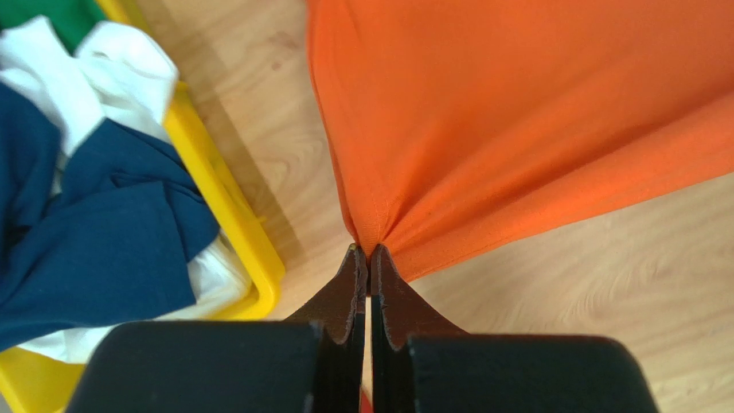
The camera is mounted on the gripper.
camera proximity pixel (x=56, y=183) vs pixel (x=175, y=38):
Pixel (x=56, y=183).
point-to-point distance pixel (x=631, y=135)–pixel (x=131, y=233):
13.8 in.
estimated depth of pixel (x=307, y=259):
12.3 in.
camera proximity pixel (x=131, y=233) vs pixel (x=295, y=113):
Pixel (x=131, y=233).
